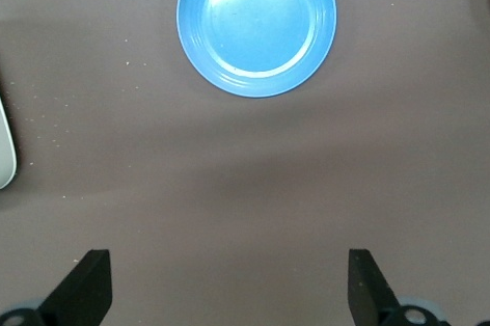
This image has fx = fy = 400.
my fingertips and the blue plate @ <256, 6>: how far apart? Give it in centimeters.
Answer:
About 39.4 cm.
